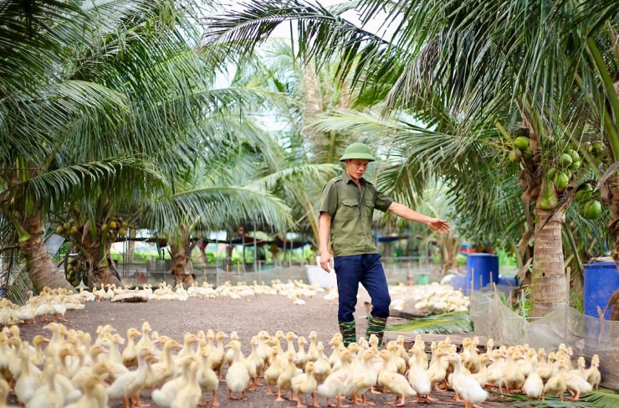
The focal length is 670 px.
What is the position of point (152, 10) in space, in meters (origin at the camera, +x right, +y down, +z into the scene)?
(-2.21, -2.72, 9.43)

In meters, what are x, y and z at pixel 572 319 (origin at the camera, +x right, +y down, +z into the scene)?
(2.29, 1.01, 5.84)

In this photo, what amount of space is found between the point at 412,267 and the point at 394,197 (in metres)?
19.8

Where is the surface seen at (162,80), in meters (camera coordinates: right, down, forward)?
(-2.20, -1.85, 10.05)

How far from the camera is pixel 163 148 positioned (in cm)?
1123

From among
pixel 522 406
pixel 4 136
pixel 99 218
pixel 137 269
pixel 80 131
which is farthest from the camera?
pixel 137 269

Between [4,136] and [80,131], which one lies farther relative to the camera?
[80,131]

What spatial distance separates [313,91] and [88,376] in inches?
682

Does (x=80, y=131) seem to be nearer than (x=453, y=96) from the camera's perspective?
No

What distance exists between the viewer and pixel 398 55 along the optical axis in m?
5.82

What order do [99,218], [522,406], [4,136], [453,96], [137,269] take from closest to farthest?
1. [522,406]
2. [453,96]
3. [4,136]
4. [99,218]
5. [137,269]

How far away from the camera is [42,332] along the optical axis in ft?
25.2

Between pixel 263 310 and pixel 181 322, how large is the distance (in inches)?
122

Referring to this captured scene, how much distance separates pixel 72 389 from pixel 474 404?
2.65m

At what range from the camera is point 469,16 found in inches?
183

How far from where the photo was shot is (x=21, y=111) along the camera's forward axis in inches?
293

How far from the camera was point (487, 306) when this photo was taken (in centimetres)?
789

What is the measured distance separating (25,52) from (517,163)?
5809 millimetres

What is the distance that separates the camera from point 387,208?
6504mm

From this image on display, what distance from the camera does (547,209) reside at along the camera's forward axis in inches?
290

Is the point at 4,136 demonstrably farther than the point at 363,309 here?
No

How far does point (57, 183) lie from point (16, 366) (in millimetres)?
5016

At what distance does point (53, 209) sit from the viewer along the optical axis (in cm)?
1055
